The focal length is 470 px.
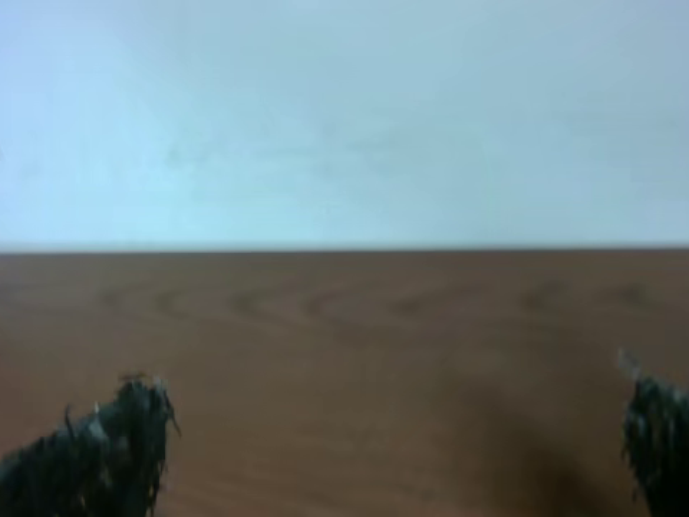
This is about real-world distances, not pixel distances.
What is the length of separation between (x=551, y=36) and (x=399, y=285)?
29.2 centimetres

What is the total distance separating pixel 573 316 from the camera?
1.436 feet

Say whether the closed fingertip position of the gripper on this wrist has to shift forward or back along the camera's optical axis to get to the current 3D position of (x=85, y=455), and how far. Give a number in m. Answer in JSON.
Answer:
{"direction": "back", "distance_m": 0.018}

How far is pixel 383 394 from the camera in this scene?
41.8cm

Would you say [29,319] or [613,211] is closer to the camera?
[613,211]

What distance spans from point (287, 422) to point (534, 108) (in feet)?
1.24

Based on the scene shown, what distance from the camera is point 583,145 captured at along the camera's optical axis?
44.9 centimetres

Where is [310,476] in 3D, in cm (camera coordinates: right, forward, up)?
(-2.6, 37.1, -17.2)

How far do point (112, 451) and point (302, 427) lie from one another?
1.136 feet

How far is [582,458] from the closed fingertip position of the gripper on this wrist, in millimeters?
310

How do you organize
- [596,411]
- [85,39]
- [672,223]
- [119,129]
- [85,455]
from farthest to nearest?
1. [119,129]
2. [85,39]
3. [672,223]
4. [596,411]
5. [85,455]

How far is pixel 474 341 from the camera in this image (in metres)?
0.44

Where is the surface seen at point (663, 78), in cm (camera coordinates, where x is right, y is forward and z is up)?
(28.8, 39.3, 16.3)

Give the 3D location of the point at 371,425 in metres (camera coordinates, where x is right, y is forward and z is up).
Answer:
(0.023, 0.395, -0.142)

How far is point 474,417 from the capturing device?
37.8 centimetres

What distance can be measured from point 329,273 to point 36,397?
335mm

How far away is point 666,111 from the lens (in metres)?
0.41

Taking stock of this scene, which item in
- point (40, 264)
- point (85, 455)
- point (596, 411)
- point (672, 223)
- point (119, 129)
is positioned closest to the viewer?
point (85, 455)

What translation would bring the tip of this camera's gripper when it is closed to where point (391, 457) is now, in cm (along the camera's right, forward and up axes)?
(2.9, 27.2, -12.3)

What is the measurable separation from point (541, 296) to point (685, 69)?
244 millimetres

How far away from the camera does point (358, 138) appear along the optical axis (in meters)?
0.51

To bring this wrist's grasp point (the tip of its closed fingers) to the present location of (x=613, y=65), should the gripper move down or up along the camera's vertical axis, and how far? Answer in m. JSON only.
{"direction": "up", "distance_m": 0.210}

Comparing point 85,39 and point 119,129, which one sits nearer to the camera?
point 85,39

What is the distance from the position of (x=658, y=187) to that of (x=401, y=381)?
0.33 metres

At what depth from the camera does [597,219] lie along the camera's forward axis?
19.33 inches

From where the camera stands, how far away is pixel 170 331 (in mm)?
554

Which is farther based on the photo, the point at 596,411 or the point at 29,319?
the point at 29,319
